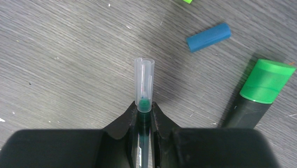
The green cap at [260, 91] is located 4.0 inches from the end effector's fingertips.
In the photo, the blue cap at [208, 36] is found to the right of the gripper.
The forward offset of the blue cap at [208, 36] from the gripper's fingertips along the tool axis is 0.8 inches.
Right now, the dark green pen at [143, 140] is 1.6 inches from the gripper tips.
